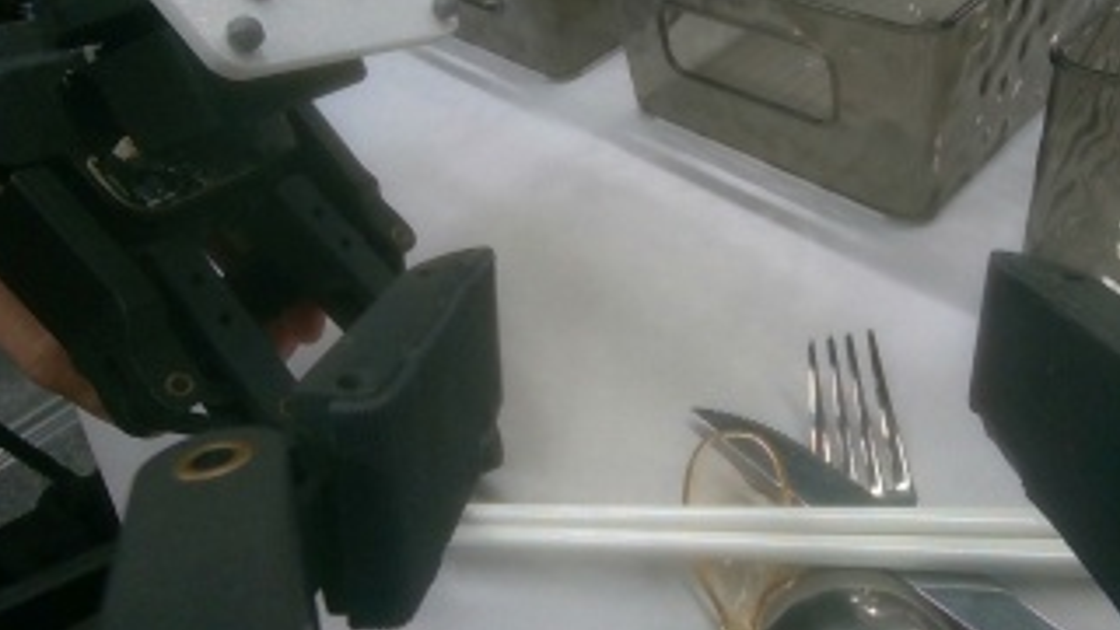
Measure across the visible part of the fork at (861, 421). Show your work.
True size ≈ 2.4 cm
Edges: (810, 434), (895, 413)
Apparent size = √((895 - 810)² + (434 - 413)²) = 88 px
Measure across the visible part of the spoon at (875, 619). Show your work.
True size ≈ 3.7 cm
Edges: (771, 619), (939, 619)
Apparent size = 939 - 771 = 168 px
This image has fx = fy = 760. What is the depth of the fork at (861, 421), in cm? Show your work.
Distance = focal length · true size / apparent size = 760 · 2.4 / 88 = 20.7 cm
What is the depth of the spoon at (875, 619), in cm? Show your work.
Distance = focal length · true size / apparent size = 760 · 3.7 / 168 = 16.7 cm
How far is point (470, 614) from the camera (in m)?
0.190
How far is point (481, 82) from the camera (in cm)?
40.1
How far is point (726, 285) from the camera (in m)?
0.261
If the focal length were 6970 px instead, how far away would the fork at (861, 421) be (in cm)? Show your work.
Distance = focal length · true size / apparent size = 6970 · 2.4 / 88 = 190.1 cm
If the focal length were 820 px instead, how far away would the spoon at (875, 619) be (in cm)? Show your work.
Distance = focal length · true size / apparent size = 820 · 3.7 / 168 = 18.1 cm
